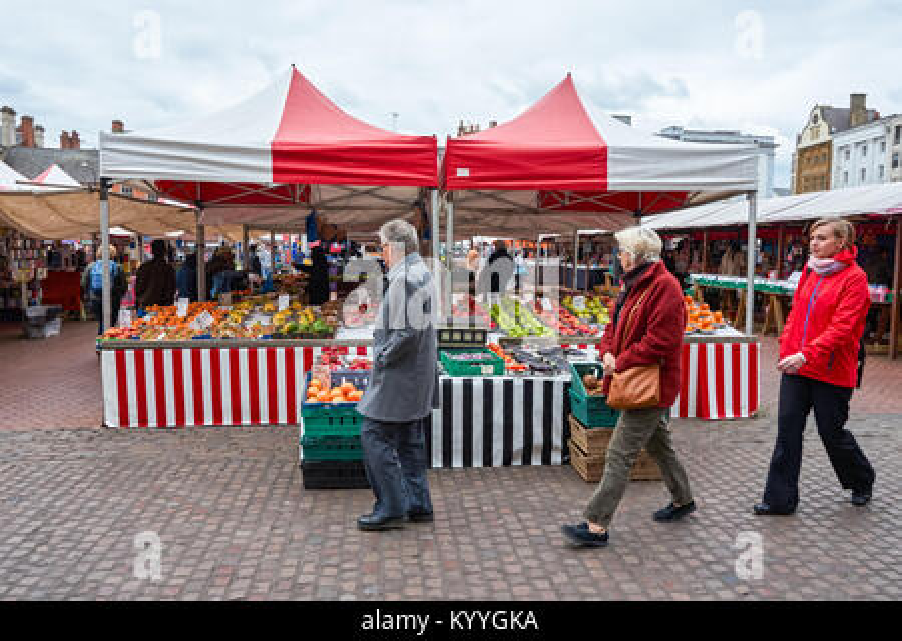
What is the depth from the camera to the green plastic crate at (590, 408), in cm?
496.1
